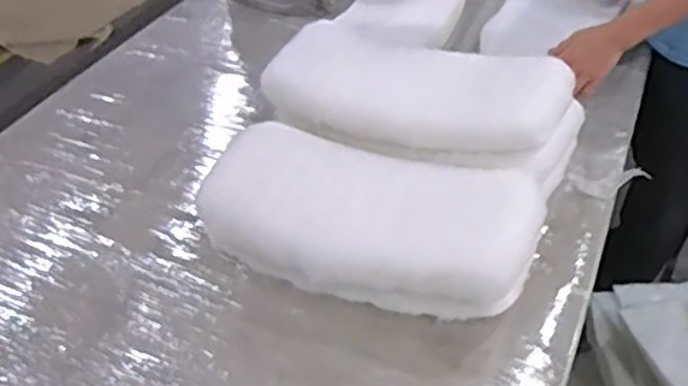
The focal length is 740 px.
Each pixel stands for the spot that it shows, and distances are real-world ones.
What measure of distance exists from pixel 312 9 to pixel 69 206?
0.719 metres

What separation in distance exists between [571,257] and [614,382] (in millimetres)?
450

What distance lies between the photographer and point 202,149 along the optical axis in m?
1.268

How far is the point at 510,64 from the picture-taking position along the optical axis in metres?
1.102

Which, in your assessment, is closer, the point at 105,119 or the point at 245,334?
the point at 245,334

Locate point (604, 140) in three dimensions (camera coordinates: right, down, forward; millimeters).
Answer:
(459, -93, 1291)

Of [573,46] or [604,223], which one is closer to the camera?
[604,223]

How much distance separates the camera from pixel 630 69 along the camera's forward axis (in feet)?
4.878

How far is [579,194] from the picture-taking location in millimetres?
1165

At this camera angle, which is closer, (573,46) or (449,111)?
(449,111)

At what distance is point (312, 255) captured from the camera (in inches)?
38.31

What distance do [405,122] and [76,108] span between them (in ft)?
2.275

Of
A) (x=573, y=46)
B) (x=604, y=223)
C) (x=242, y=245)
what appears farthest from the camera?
(x=573, y=46)

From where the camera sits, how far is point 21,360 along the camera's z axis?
0.925 metres

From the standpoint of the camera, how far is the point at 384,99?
1.056 meters

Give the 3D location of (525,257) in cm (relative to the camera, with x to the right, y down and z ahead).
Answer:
(22.7, 8.1, 91.4)

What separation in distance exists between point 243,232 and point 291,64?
0.974ft

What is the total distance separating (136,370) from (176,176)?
422 mm

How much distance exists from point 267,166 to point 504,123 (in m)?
0.341

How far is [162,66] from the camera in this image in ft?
5.071

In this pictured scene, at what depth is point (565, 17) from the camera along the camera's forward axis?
1562 millimetres

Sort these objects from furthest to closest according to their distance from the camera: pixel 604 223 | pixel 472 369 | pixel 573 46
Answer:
1. pixel 573 46
2. pixel 604 223
3. pixel 472 369

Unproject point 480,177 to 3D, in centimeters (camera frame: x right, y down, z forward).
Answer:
(18.8, -2.1, 101.0)
